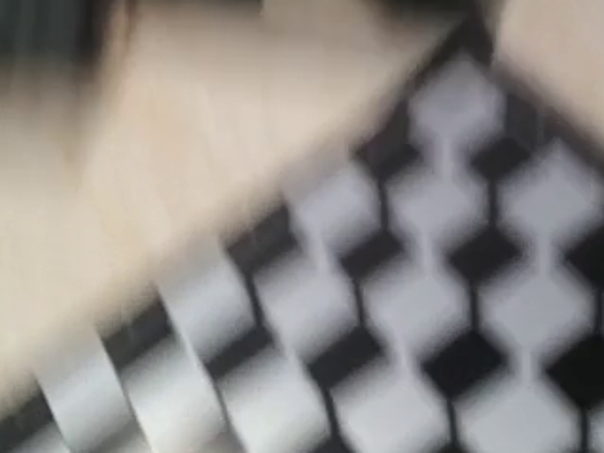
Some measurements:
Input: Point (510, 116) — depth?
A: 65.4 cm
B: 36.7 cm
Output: B
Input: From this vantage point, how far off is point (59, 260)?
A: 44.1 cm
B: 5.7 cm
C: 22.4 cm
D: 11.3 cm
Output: A
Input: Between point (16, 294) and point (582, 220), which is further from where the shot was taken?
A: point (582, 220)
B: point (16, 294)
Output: B
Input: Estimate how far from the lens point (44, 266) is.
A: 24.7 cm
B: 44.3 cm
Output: B
